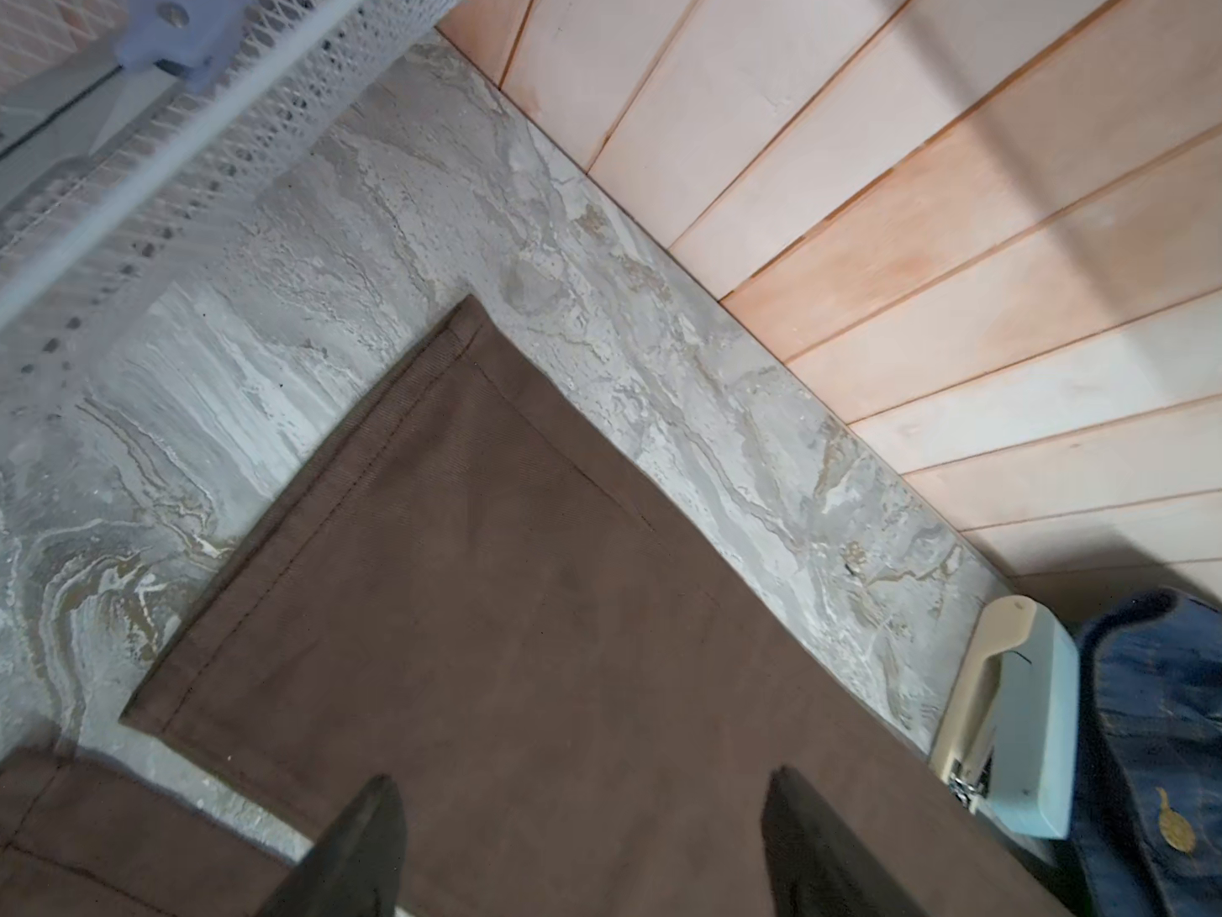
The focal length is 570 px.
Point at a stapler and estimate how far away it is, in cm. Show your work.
Location: (1005, 740)
Edge pixels: (996, 820), (1021, 596)
Size in pixels = sqrt((1021 - 996)^2 + (820 - 596)^2) = 225 px
Real size: about 14.8 cm
Distance from the camera = focal length * real size / size in pixels = 570 * 14.8 / 225 = 37.5 cm
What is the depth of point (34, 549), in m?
0.205
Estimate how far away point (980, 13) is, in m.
0.221
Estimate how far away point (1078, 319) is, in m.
0.296
